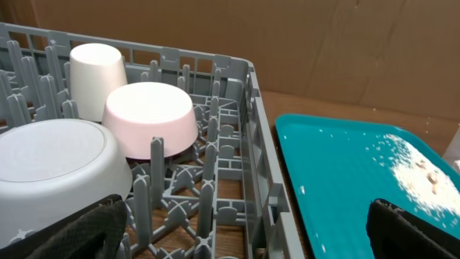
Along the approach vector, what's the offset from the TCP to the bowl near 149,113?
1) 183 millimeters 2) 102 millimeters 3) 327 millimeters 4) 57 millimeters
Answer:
1) 183 millimeters
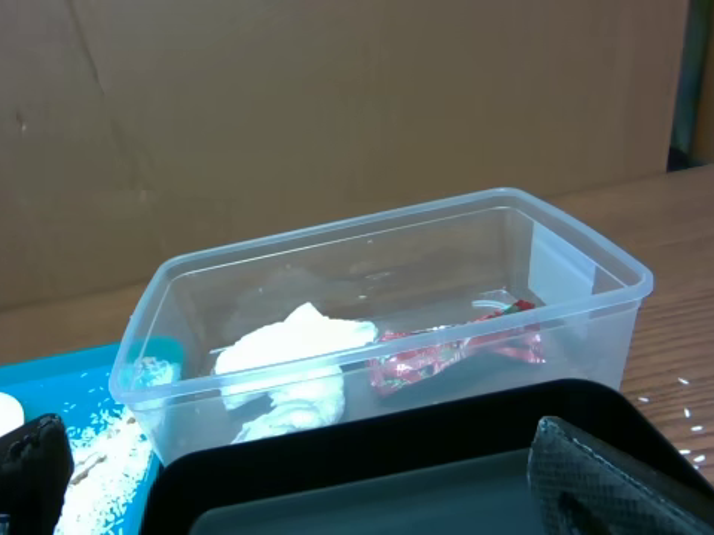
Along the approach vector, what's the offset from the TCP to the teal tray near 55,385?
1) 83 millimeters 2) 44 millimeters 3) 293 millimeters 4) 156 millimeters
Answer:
3) 293 millimeters
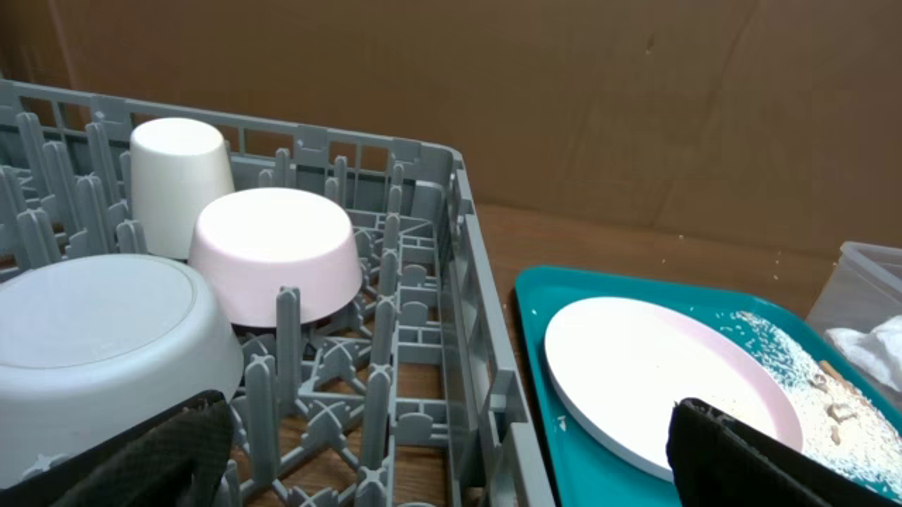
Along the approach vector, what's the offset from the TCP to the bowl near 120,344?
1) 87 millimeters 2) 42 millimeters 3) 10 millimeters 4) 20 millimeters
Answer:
1) 87 millimeters
